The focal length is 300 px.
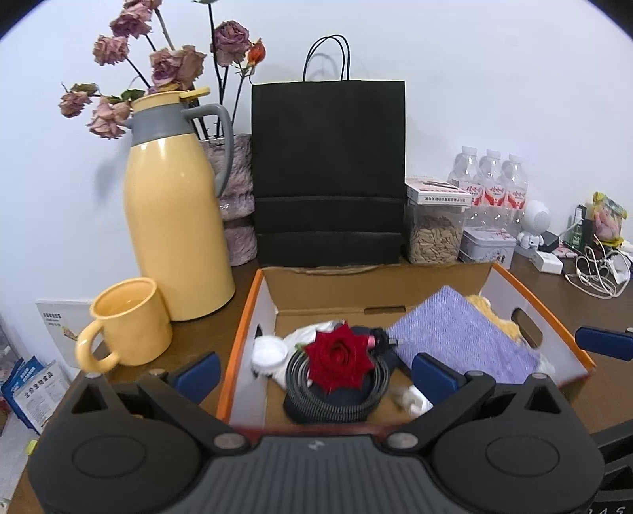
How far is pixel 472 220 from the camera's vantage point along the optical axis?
21.00 inches

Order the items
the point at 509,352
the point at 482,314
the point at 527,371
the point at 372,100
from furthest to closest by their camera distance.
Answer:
the point at 372,100, the point at 482,314, the point at 509,352, the point at 527,371

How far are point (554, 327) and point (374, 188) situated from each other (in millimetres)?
339

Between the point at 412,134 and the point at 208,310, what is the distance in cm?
49.3

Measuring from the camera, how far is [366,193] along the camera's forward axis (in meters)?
0.461

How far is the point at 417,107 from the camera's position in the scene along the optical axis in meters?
0.478

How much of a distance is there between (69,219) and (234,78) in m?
0.591

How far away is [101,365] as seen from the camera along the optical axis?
0.269 metres

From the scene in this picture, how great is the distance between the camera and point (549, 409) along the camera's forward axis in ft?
0.216

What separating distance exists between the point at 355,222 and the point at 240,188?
20.3 centimetres

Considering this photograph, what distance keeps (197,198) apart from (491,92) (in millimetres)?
610

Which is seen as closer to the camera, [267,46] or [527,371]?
[527,371]

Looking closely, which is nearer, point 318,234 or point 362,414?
point 362,414

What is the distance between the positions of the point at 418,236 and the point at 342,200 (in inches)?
5.79

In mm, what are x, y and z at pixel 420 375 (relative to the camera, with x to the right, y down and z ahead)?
(47, 42, 125)

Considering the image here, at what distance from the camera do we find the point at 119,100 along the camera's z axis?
0.979 ft

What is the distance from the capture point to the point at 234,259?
20.67 inches

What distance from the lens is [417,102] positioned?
472 millimetres

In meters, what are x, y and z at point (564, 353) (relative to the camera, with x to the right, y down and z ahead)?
(0.252, 0.069, 0.214)

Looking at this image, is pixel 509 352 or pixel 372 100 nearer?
pixel 509 352

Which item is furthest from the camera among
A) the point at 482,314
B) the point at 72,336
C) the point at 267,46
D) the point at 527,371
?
the point at 72,336

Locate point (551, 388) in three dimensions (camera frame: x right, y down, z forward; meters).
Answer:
(0.078, 0.034, 0.070)

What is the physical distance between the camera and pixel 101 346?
1.011 feet
